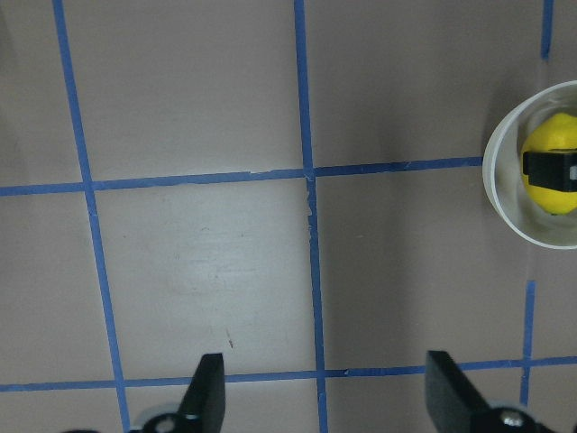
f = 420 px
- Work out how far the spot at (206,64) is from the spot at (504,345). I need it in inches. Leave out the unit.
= 17.9
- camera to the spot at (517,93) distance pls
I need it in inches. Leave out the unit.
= 16.7
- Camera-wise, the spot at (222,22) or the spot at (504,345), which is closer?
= spot at (222,22)
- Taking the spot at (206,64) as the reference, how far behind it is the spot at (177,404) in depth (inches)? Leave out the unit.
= 3.2
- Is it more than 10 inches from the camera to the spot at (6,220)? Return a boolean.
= True
